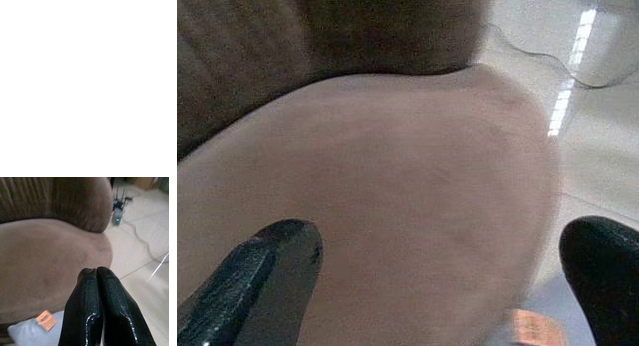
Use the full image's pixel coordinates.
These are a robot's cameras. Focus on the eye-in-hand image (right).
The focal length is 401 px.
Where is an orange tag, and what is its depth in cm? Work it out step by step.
Pixel: (537, 328)
Endpoints: (511, 325), (565, 335)
Span in pixels = √((565 − 511)² + (335 − 325)²) = 55 px
True span ≈ 5.9 cm
Depth = focal length × true span ÷ span in pixels = 401 × 5.9 ÷ 55 = 43.0 cm
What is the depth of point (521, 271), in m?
0.48
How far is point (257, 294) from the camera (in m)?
0.07
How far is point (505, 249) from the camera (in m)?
0.48
